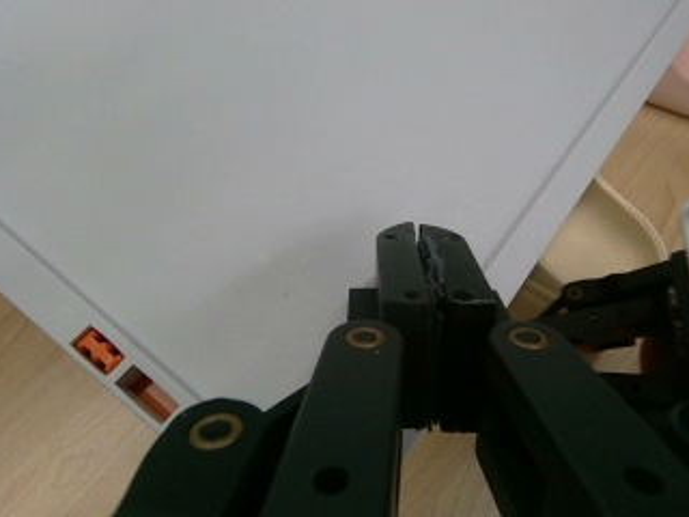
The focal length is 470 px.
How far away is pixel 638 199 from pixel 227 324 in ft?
1.112

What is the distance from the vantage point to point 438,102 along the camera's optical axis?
14.4cm

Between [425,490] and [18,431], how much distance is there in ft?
0.690

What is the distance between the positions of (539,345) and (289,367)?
6.0 centimetres

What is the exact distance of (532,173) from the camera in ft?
0.448

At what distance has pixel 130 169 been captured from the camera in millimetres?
124

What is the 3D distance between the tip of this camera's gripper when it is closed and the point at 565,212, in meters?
0.054

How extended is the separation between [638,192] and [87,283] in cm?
36.6

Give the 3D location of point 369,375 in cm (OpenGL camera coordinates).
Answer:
(0.3, -1.6, -6.3)

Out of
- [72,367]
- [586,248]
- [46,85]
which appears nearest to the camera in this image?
[46,85]

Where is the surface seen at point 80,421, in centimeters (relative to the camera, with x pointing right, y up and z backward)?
(-13.4, -8.3, -24.5)

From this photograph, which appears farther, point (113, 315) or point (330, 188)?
point (330, 188)

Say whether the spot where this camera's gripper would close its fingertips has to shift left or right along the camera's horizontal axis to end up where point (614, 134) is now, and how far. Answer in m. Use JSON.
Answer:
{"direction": "right", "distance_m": 0.069}

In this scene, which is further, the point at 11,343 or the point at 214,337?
the point at 11,343

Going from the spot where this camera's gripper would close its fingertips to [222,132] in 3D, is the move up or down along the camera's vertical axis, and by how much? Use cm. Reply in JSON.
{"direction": "up", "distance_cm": 3.7}

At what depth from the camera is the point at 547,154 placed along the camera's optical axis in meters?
0.140

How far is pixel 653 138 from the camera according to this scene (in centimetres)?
36.0

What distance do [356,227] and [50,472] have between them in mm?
215

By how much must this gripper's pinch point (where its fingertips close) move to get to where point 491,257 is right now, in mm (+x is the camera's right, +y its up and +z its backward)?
(24, 2, -15)

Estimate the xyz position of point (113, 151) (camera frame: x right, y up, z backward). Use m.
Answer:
(-0.060, 0.028, -0.125)

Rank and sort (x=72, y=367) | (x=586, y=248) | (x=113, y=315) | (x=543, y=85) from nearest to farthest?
(x=113, y=315) → (x=543, y=85) → (x=586, y=248) → (x=72, y=367)

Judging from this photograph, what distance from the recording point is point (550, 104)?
5.78 inches

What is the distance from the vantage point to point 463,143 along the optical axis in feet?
0.456

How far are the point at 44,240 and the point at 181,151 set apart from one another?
3.9 centimetres

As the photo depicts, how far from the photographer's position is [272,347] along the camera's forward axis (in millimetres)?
113

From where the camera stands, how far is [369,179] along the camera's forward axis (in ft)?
0.436

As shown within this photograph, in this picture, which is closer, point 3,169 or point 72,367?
point 3,169
